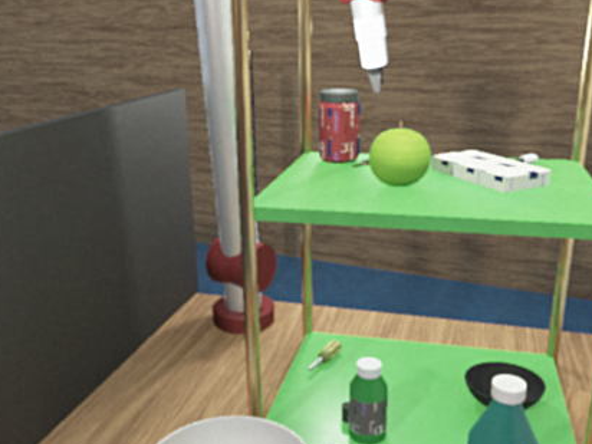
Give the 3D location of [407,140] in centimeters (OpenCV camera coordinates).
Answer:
(13.3, -9.7, 78.4)

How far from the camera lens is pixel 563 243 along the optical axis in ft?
3.210

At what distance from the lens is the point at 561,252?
985 millimetres

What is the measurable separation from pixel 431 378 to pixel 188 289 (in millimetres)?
539

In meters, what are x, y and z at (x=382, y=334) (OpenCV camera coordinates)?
(0.154, 0.199, 1.154)

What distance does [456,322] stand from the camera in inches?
46.99

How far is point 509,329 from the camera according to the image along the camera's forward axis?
116.4 centimetres

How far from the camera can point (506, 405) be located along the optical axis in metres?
0.600

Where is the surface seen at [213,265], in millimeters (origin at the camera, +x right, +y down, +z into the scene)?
(-147, 77, 1157)

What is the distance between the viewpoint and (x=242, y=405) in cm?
94.3

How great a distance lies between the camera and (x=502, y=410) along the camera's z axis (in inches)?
23.73

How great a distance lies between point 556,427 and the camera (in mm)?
857

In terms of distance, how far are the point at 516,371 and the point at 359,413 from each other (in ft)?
0.895

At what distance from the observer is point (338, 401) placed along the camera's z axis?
0.921 m
